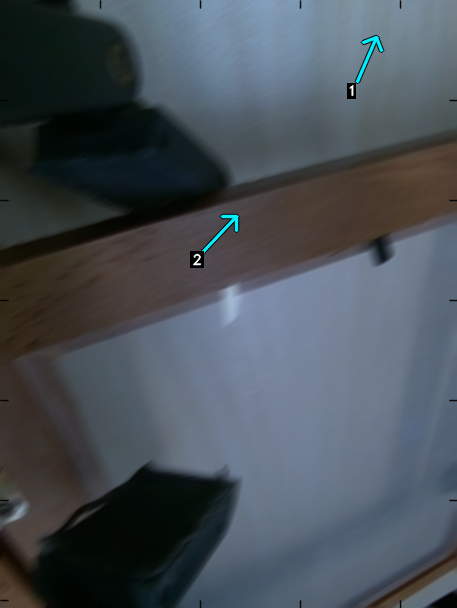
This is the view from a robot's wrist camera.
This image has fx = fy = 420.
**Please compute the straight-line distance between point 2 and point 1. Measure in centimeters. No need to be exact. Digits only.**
8

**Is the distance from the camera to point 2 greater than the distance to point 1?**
No

